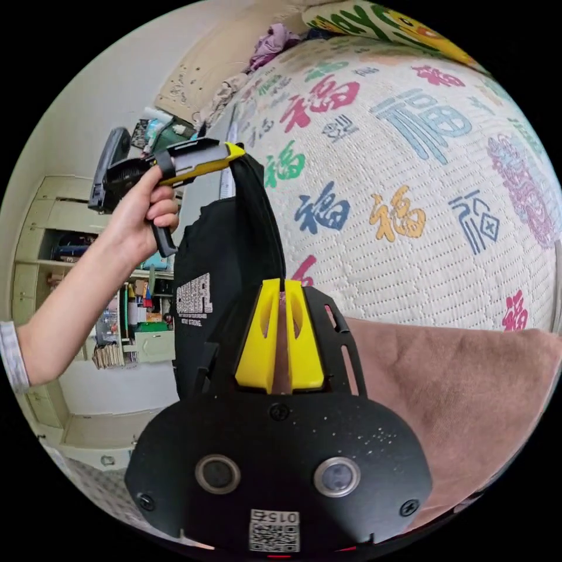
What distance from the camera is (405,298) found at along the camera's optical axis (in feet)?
0.471

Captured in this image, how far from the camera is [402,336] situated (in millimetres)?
99

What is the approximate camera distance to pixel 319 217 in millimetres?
213

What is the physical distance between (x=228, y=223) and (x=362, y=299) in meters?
0.326

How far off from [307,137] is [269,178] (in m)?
0.110

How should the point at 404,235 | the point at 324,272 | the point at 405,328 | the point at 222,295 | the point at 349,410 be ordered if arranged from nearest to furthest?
1. the point at 349,410
2. the point at 405,328
3. the point at 404,235
4. the point at 324,272
5. the point at 222,295

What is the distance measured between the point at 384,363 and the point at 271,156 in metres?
0.397

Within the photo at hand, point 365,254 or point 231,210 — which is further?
point 231,210

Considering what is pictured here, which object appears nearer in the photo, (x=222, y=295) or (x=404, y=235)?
(x=404, y=235)

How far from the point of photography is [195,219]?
0.539 m

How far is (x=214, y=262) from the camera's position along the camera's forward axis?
38.8 centimetres

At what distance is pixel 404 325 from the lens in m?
0.103

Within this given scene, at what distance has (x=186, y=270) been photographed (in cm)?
53.9

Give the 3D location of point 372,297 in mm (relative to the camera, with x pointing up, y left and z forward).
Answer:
(-14, -102, 168)

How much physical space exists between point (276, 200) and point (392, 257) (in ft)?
0.700

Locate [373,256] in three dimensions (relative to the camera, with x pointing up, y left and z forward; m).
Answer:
(0.032, -0.103, 0.167)

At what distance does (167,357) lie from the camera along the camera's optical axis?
1739mm

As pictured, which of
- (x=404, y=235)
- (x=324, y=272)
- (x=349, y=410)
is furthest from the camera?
(x=324, y=272)

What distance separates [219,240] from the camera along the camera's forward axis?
0.380 metres

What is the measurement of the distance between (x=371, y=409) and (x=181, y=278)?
0.690 metres

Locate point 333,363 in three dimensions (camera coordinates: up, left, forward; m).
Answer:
(-0.033, -0.022, 0.064)

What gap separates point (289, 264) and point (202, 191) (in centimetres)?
55.6

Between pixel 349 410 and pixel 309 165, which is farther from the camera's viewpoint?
pixel 309 165
